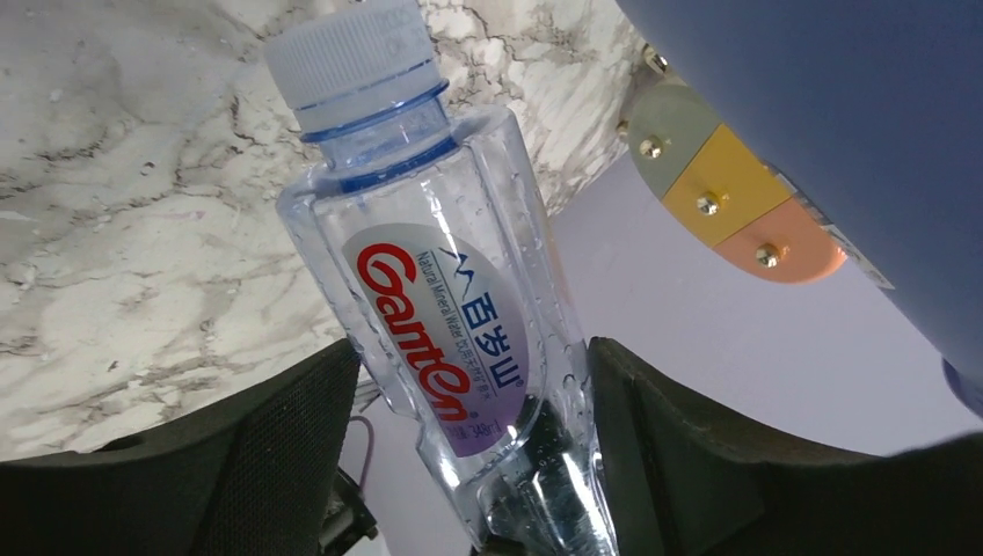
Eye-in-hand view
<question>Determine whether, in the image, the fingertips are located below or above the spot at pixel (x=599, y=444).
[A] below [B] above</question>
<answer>[B] above</answer>
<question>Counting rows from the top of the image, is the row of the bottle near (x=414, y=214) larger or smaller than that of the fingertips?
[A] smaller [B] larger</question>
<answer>[A] smaller</answer>
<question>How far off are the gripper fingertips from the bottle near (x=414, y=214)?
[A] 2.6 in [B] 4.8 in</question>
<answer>[A] 2.6 in</answer>
